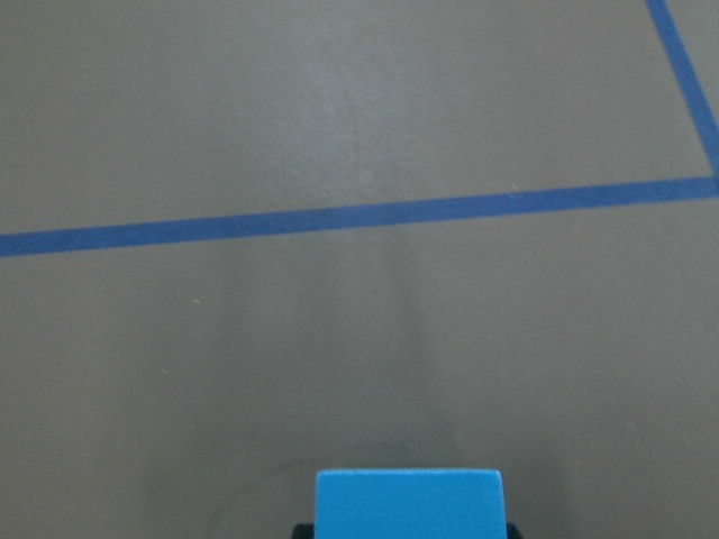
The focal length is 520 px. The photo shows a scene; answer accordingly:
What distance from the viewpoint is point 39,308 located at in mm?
207

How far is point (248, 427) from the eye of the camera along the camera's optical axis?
192mm

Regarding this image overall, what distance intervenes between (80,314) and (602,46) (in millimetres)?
268

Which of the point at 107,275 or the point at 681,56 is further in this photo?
the point at 681,56

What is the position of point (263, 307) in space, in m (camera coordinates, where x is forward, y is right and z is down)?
(0.208, -0.039, 0.016)

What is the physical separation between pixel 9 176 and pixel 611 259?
0.860ft

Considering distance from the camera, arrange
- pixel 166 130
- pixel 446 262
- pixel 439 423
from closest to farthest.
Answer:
pixel 439 423 < pixel 446 262 < pixel 166 130

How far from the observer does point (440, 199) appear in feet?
0.738

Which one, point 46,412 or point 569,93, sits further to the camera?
point 569,93

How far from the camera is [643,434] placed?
0.192 meters

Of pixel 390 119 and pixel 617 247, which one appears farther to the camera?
pixel 390 119

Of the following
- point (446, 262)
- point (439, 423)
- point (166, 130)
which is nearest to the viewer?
point (439, 423)

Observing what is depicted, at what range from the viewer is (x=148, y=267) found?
0.213 metres

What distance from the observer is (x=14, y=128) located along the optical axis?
0.237 m

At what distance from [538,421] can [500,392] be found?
17 mm

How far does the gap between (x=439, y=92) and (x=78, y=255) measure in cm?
17.5

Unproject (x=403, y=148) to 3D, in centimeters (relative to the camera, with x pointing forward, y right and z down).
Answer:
(23.3, 2.0, -5.4)

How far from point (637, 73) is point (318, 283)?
184 millimetres

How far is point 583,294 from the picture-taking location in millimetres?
210

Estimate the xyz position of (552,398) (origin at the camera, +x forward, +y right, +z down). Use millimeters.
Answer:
(196, 73, 49)

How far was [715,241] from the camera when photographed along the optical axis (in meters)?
0.219

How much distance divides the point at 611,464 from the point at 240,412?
0.450ft

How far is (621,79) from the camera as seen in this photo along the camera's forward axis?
0.247 metres
